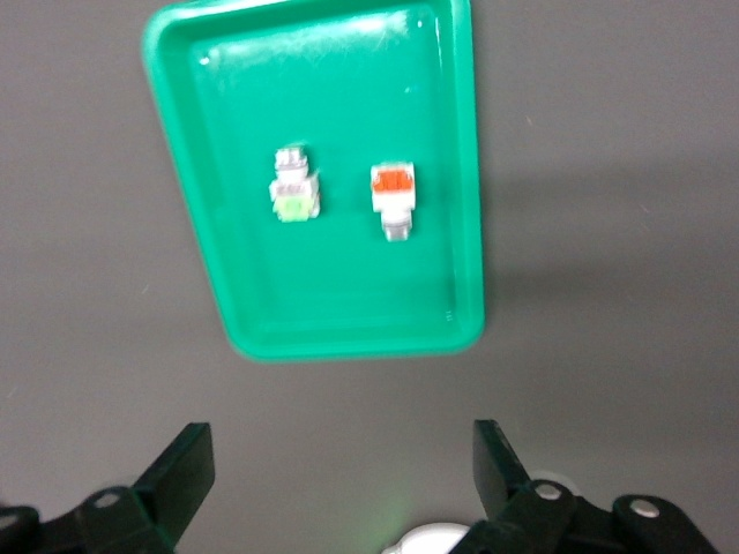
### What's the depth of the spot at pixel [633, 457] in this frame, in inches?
I'd estimate 20.1 in.

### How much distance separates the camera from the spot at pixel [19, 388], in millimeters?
Its depth is about 577 mm.

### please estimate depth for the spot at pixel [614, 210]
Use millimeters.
Its depth is about 399 mm.

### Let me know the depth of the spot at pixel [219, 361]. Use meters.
It's 0.521 m away.

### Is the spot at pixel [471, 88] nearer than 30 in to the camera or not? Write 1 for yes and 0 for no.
1

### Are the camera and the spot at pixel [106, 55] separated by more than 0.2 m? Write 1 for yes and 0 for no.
1

